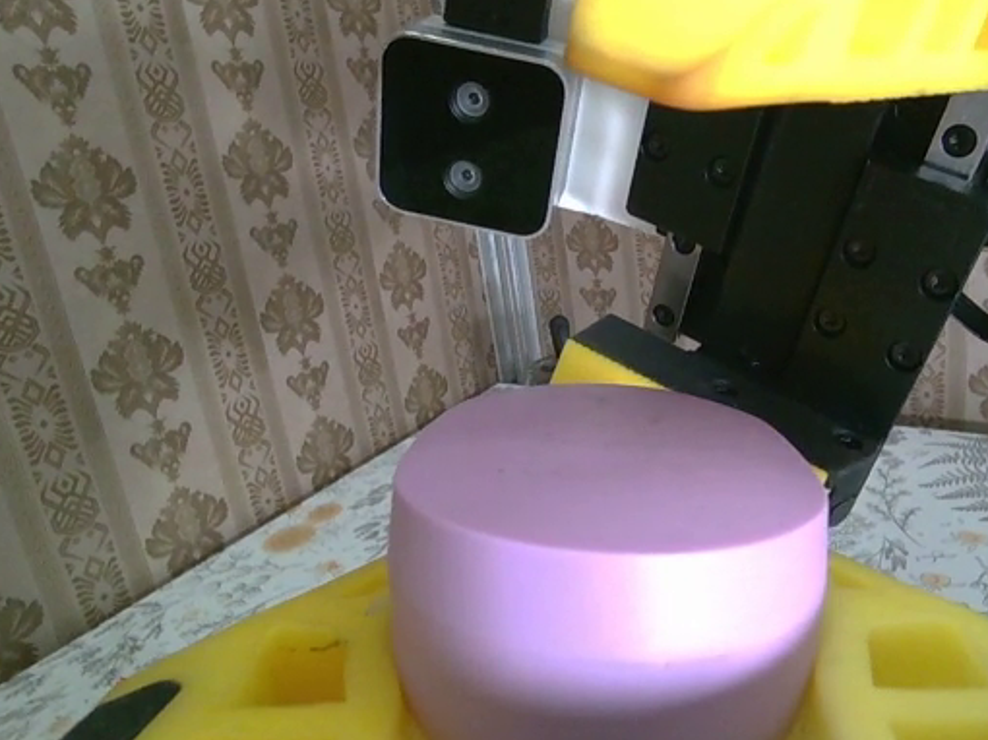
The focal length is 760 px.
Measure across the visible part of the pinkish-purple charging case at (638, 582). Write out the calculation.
Actual size ≈ 3.5 cm
Edges: (392, 582), (826, 582)
Size in the image = 826 - 392 = 434 px
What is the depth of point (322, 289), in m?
0.70
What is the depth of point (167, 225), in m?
0.57
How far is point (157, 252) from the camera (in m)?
0.57
